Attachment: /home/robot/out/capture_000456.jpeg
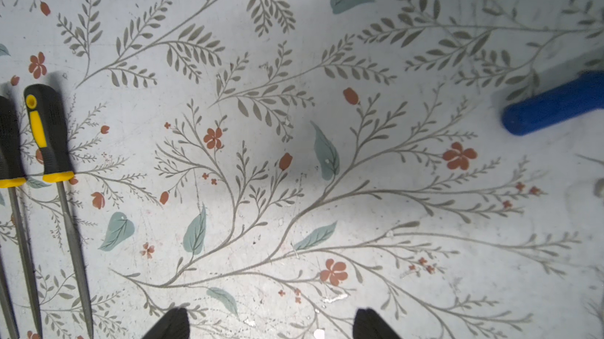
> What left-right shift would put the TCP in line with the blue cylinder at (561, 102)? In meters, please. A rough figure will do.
Right by 0.13 meters
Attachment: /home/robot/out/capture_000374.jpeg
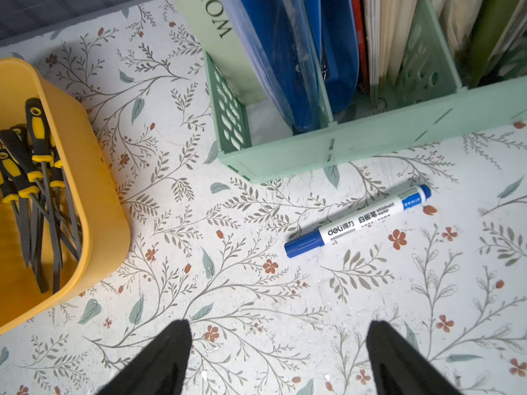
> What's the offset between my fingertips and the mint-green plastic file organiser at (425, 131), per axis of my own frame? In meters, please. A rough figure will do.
Right by 0.12 meters / up by 0.05 meters / forward by 0.14 meters
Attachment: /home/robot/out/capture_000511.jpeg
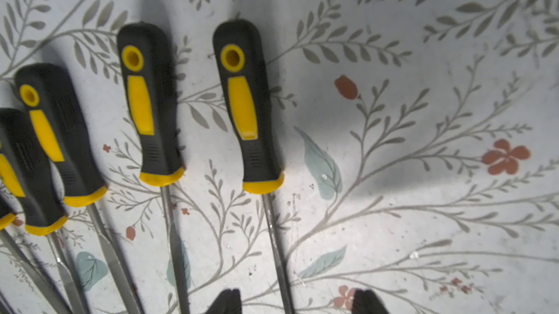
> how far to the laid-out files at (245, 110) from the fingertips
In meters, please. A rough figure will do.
Around 0.07 meters
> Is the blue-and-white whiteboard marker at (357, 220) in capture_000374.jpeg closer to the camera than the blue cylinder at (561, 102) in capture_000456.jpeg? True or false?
False
